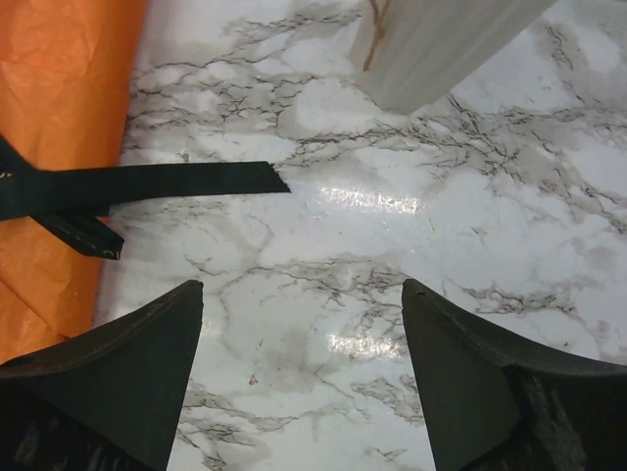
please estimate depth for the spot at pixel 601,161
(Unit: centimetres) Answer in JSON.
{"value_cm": 32.4}

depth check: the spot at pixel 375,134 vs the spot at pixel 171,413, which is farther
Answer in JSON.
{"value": "spot at pixel 375,134"}

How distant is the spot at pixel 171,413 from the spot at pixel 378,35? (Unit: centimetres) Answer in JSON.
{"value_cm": 20.7}

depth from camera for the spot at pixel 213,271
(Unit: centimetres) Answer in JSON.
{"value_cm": 30.2}

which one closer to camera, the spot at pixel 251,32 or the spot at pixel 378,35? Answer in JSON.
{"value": "spot at pixel 378,35"}

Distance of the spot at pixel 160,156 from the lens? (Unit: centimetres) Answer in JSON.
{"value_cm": 29.4}

